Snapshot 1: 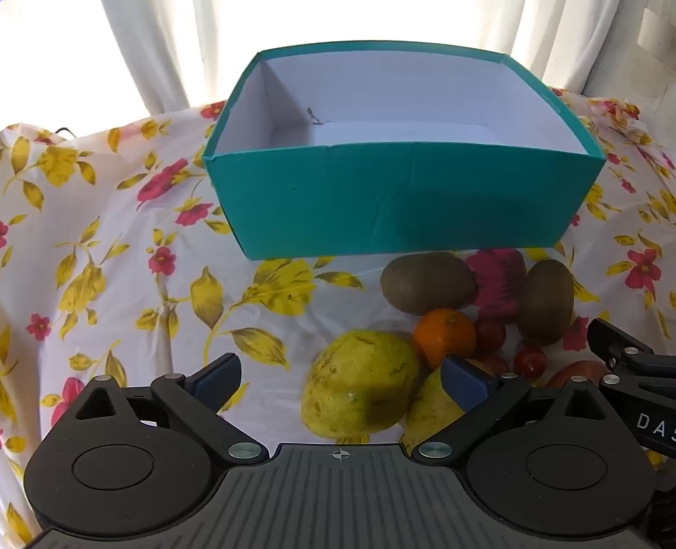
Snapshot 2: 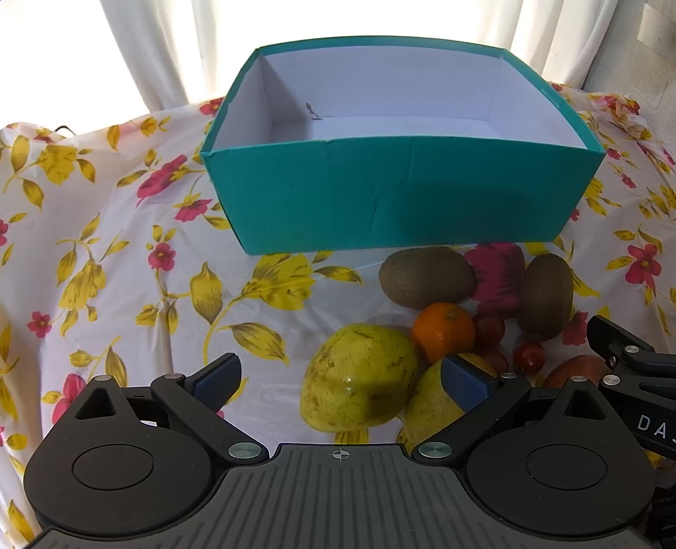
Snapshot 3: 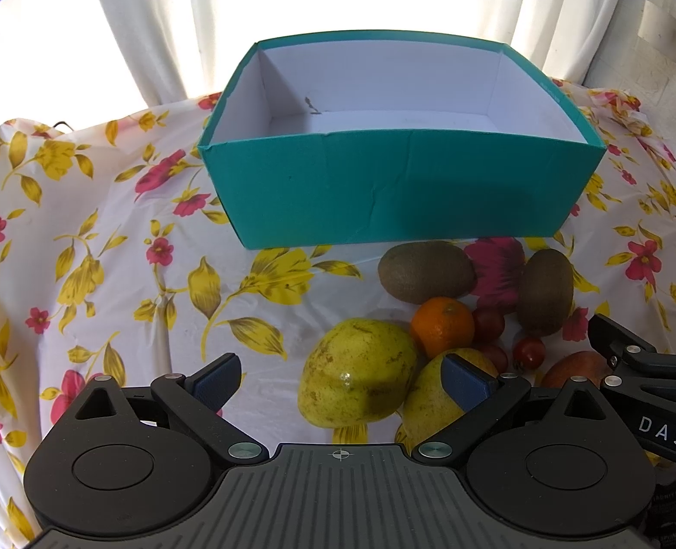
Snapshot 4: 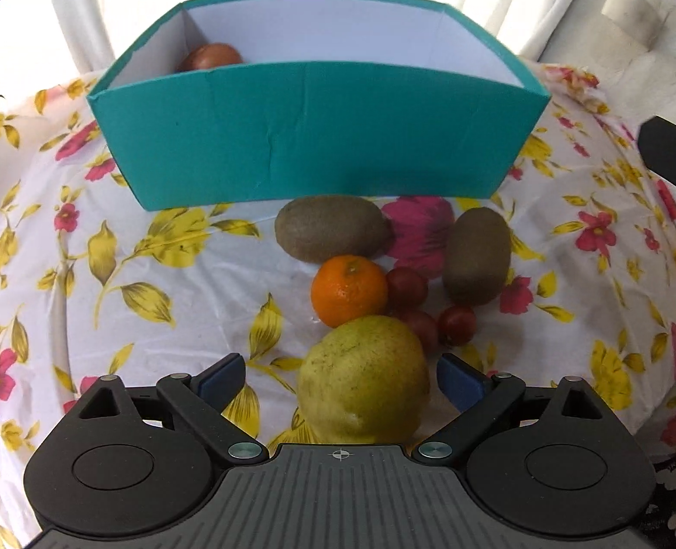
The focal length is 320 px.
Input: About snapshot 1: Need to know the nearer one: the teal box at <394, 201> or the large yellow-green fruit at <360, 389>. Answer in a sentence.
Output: That would be the large yellow-green fruit.
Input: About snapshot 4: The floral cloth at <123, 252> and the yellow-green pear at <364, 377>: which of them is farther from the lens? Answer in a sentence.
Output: The floral cloth is further away.
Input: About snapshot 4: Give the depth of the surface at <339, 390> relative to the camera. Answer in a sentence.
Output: It's 102 millimetres away.
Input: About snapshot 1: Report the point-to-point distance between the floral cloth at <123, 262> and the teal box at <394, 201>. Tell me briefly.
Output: Close to 262 millimetres.
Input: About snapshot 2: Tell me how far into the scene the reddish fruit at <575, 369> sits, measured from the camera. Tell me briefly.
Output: 156 millimetres, roughly.
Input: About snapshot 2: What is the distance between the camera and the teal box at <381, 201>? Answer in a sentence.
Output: Its depth is about 213 millimetres.
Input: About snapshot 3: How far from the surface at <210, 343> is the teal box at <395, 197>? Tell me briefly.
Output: Around 169 millimetres.
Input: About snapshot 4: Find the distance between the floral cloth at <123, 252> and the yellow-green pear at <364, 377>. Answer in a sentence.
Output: It's about 196 millimetres.
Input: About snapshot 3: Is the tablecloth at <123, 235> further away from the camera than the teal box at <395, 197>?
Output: yes
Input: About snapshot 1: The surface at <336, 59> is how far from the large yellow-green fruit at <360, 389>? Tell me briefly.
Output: Around 325 millimetres.
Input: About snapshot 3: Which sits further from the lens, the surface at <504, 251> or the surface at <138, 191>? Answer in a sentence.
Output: The surface at <138, 191> is the more distant one.
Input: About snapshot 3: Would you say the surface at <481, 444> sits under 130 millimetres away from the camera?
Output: yes
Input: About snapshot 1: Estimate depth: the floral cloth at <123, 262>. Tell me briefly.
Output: 271 millimetres, roughly.
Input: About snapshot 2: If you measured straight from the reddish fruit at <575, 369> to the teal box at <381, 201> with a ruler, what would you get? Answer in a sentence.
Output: It comes to 171 millimetres.
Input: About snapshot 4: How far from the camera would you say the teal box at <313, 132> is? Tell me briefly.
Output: Approximately 174 millimetres.
